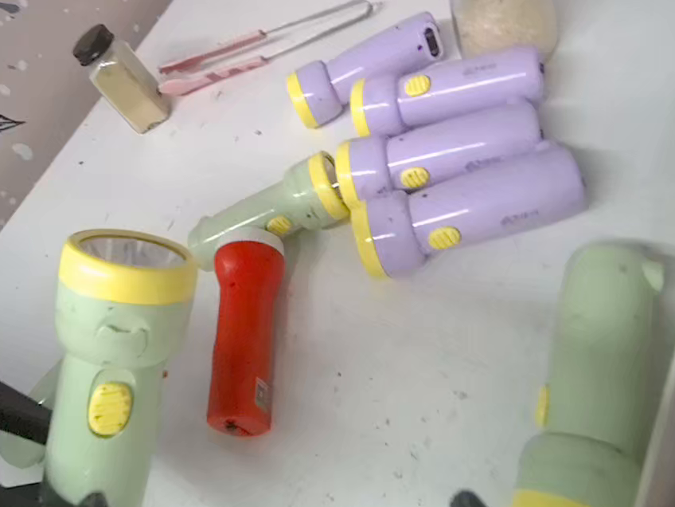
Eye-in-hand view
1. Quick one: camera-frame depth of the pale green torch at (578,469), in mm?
195
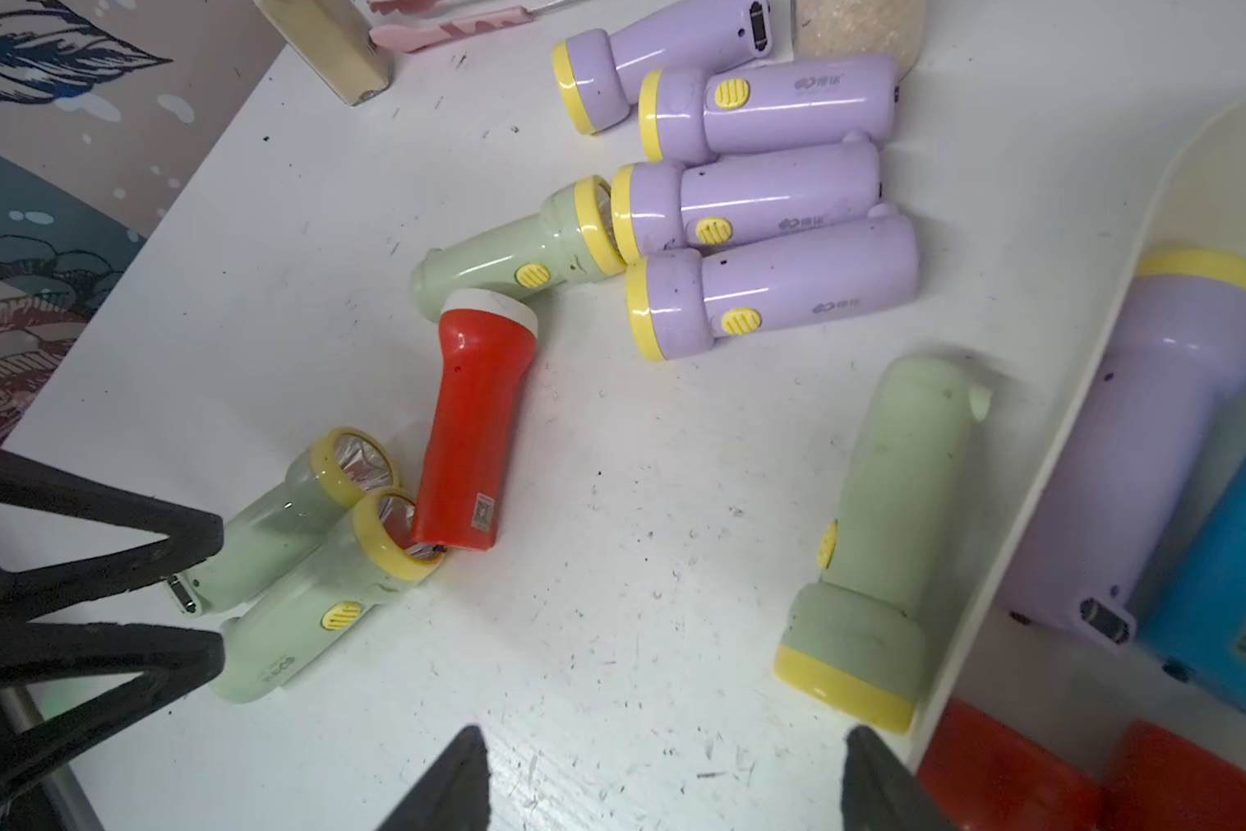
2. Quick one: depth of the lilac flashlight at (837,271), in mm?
226
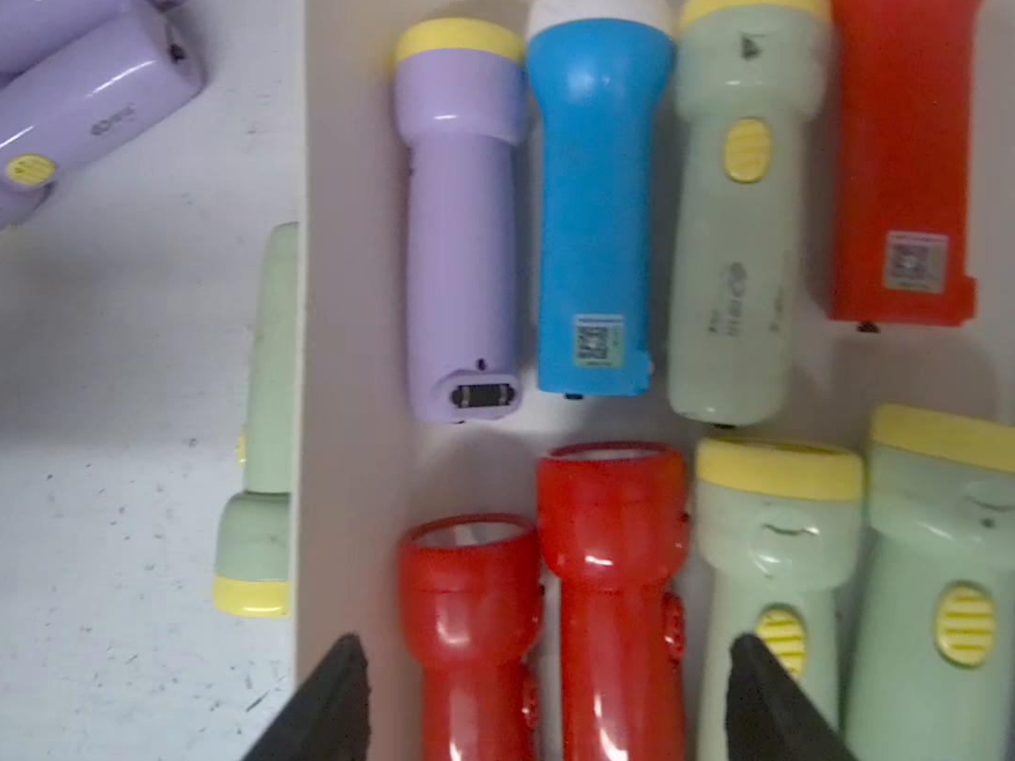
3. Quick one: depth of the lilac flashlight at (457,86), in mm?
197
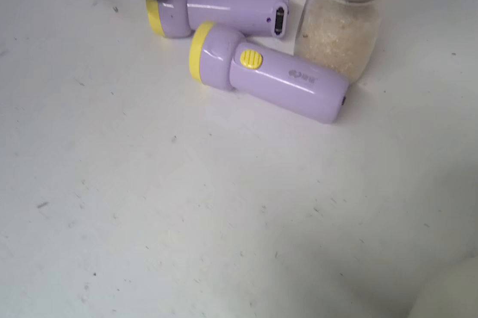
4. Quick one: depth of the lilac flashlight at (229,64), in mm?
219
